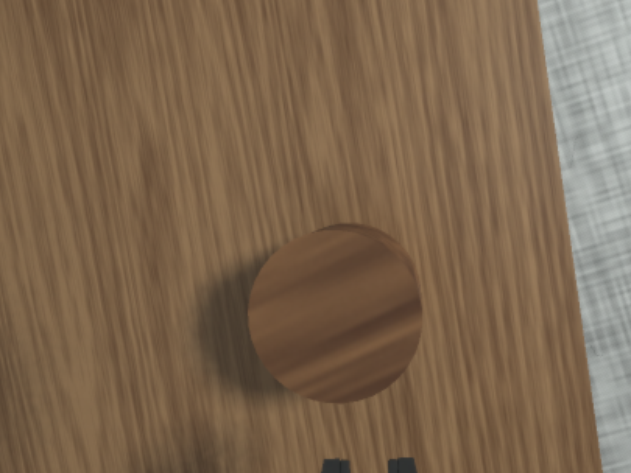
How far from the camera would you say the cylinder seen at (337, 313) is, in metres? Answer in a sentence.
Along the camera's viewing axis, the cylinder seen at (337, 313) is 0.142 metres out.
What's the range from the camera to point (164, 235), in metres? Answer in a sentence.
The z-distance from the camera to point (164, 235) is 0.186 metres.
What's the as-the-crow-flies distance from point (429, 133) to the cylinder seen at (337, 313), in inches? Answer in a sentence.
A straight line from point (429, 133) to the cylinder seen at (337, 313) would be 2.6 inches long.
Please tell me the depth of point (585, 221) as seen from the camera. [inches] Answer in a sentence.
Point (585, 221) is at a depth of 6.4 inches.
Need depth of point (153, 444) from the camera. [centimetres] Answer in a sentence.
The z-distance from the camera to point (153, 444) is 19.3 centimetres.
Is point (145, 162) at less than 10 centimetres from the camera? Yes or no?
no
